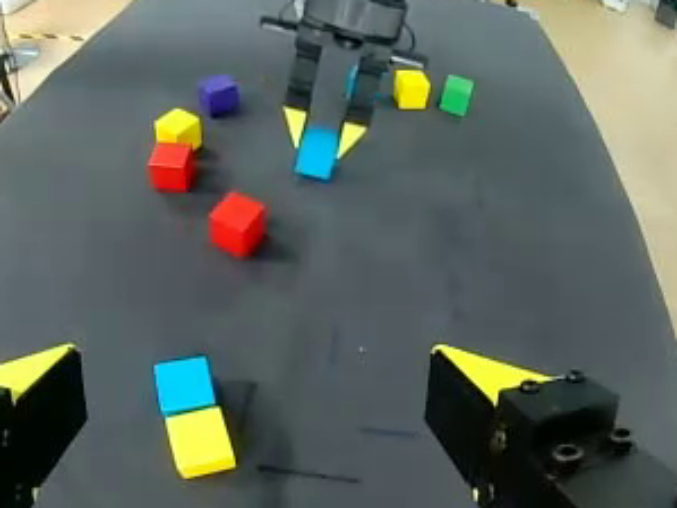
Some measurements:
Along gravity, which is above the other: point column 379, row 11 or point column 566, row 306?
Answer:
It's point column 379, row 11.
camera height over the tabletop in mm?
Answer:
It's 278 millimeters up.
